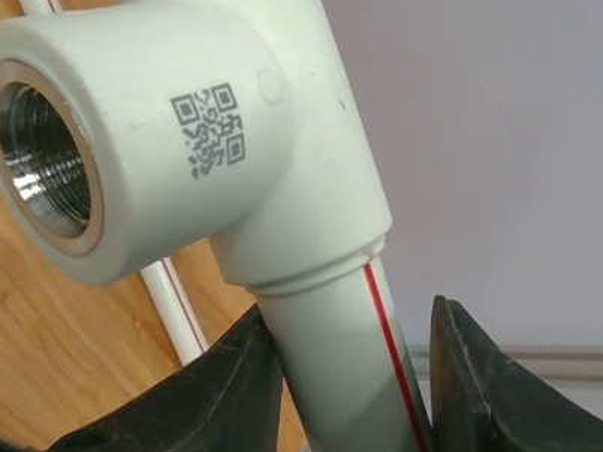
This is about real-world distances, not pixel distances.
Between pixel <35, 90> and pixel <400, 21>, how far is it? 44.8 centimeters
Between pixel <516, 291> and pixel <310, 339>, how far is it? 53.2 centimeters
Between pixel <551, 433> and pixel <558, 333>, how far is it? 58.9 centimeters
